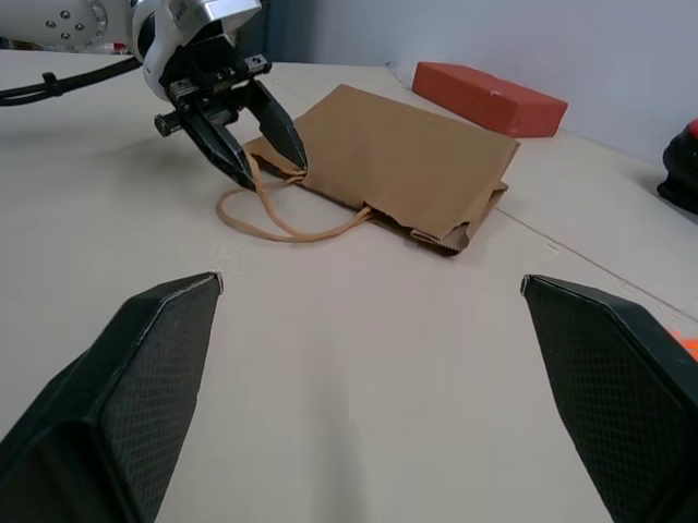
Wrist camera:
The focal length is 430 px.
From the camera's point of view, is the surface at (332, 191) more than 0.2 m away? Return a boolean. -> True
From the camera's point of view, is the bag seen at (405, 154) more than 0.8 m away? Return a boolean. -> False
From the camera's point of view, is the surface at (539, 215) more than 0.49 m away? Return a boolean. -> False
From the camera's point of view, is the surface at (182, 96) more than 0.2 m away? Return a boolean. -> True
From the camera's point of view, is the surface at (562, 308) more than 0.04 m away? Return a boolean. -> True
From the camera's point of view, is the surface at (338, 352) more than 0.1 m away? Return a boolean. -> True
